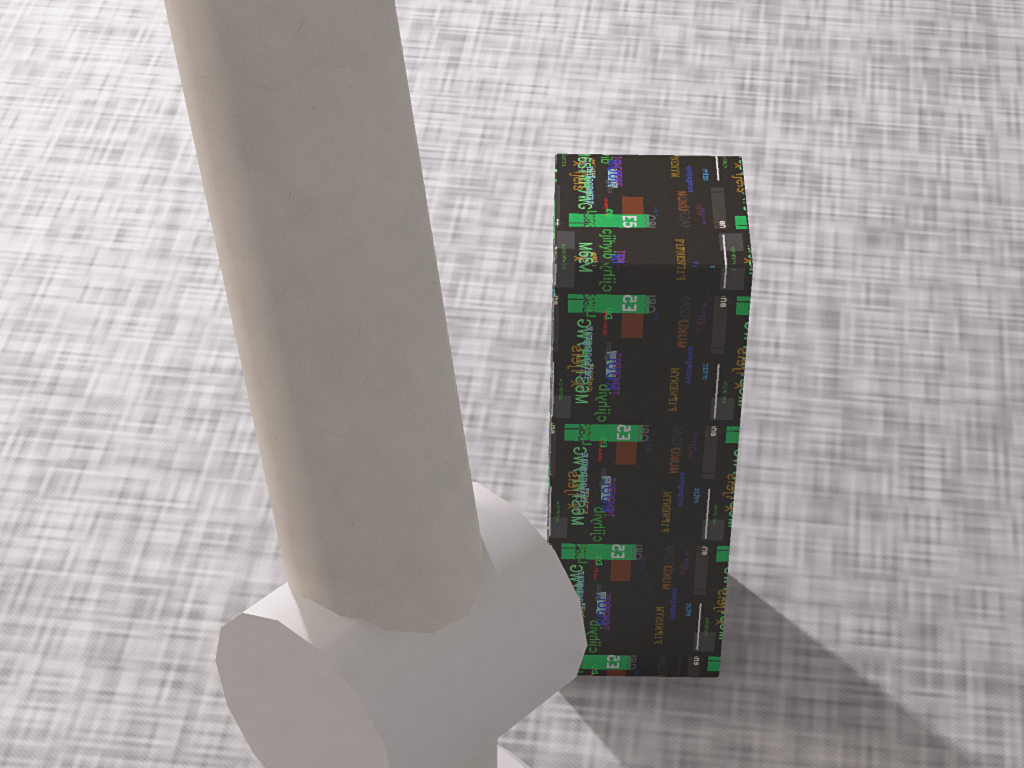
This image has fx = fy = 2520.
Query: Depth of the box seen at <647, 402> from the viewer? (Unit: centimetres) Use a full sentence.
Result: The camera is separated from the box seen at <647, 402> by 95 centimeters.
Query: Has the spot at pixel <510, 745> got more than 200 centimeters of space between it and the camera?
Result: No
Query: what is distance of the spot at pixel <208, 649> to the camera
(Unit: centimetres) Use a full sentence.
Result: From where the picture was taken, the spot at pixel <208, 649> is about 106 centimeters away.
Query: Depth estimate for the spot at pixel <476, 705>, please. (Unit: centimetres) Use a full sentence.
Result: The spot at pixel <476, 705> has a depth from the camera of 84 centimeters.
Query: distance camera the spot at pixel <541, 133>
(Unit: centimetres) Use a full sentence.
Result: The depth of the spot at pixel <541, 133> is 136 centimeters.
